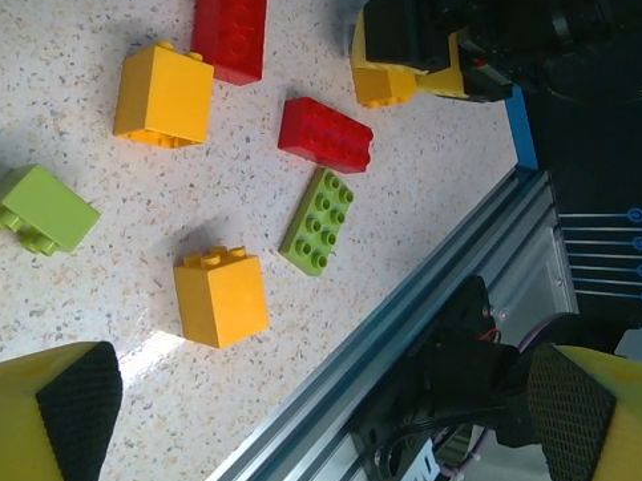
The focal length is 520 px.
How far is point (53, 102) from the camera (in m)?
0.226
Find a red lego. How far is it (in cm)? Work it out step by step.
Location: (230, 19)
Edges: (195, 14), (264, 19)
Apparent size = sqrt((264 - 195)**2 + (19 - 14)**2) = 69 px
True size ~ 3.7 cm
Depth = focal length * true size / apparent size = 520 * 3.7 / 69 = 27.9 cm
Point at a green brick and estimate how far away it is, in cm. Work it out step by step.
Location: (324, 205)
Edges: (298, 267), (338, 178)
Apparent size = sqrt((338 - 298)**2 + (267 - 178)**2) = 98 px
True size ~ 6.4 cm
Depth = focal length * true size / apparent size = 520 * 6.4 / 98 = 34.0 cm
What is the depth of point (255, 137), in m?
0.306
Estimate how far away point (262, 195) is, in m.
0.308
